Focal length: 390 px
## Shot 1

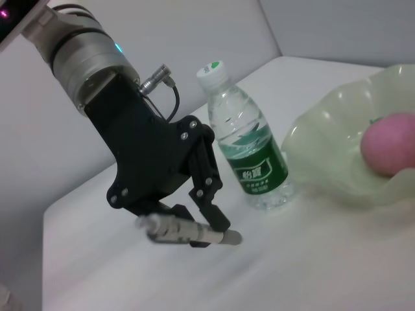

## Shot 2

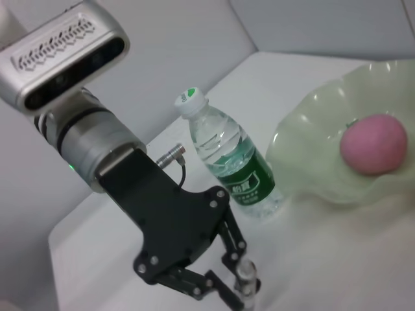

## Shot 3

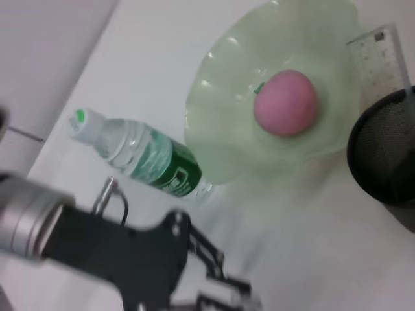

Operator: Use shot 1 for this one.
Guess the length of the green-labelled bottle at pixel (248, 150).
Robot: About 179 millimetres
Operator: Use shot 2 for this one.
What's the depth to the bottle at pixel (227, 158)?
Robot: About 425 millimetres
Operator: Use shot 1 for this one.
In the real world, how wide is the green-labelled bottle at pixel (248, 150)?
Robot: About 59 millimetres
